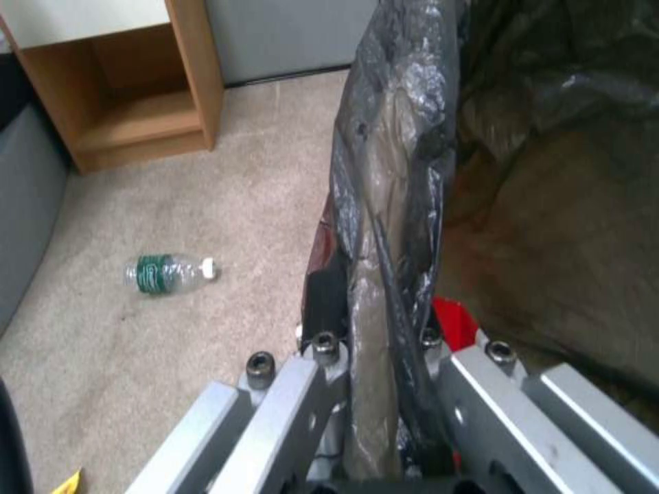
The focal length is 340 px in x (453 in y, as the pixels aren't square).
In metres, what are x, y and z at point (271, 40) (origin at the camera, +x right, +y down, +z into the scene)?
(-0.215, -0.582, 1.224)

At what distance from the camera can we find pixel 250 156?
1035 mm

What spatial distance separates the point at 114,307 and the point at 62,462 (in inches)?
9.86

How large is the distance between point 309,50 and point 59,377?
107.2 centimetres

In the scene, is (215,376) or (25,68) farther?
(25,68)

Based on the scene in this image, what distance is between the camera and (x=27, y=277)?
2.549ft

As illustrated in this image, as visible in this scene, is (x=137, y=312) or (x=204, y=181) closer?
(x=137, y=312)

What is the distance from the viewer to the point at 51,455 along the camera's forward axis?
55.6 cm

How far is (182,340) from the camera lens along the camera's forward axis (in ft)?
2.216

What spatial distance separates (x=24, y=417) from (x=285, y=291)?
19.40 inches

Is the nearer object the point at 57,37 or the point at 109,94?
the point at 57,37

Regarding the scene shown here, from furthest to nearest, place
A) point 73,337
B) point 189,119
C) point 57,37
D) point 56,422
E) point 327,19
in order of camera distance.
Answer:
point 327,19 > point 189,119 > point 57,37 > point 73,337 > point 56,422

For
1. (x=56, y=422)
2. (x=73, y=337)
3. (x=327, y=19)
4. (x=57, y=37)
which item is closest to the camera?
(x=56, y=422)

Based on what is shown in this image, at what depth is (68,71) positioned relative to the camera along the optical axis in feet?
3.288

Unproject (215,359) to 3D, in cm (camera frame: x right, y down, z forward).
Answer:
(-22.1, 15.5, 64.8)

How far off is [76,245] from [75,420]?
1.317ft

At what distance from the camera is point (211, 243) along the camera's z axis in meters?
0.833

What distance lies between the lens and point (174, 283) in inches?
29.09

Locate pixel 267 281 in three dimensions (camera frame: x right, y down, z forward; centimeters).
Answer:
(-13.9, 4.9, 74.4)

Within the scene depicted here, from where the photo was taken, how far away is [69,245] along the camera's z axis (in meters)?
0.849

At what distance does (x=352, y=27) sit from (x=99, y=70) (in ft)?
2.967

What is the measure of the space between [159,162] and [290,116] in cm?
43.2

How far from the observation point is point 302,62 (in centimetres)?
128.7
